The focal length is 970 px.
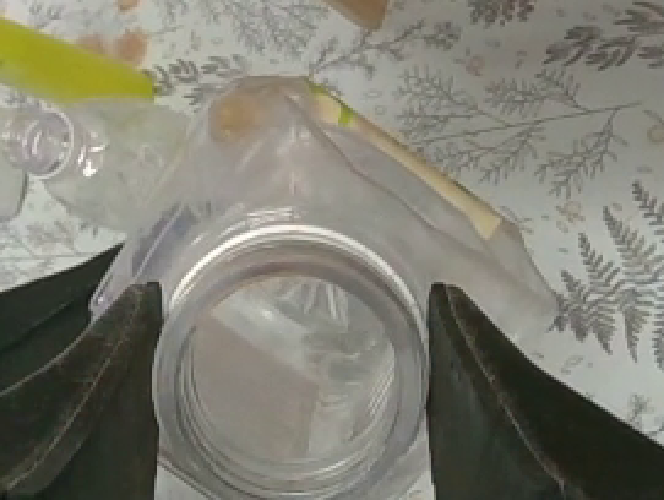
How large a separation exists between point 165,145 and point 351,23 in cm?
18.3

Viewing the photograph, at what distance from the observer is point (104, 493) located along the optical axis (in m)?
0.102

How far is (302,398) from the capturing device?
132mm

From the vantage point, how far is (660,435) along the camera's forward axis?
46.7 cm

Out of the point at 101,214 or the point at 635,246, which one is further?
the point at 635,246

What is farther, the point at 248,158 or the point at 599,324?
the point at 599,324

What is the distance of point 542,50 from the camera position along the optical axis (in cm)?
51.7

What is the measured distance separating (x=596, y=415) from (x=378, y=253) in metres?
0.056

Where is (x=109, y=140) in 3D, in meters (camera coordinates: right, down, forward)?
(-0.099, -0.048, 0.422)

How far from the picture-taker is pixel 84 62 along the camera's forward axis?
58.6 centimetres

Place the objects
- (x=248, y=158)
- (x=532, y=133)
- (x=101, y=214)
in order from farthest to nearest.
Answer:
(x=532, y=133), (x=101, y=214), (x=248, y=158)

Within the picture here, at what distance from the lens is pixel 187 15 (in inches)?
25.05

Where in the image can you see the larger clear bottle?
[295, 386]

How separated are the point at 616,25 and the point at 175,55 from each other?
0.289 metres

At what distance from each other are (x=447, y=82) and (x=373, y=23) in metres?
0.060

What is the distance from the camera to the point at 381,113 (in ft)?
1.828

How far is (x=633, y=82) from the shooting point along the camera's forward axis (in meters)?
0.492

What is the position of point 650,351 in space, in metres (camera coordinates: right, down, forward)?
(0.154, 0.049, 0.474)
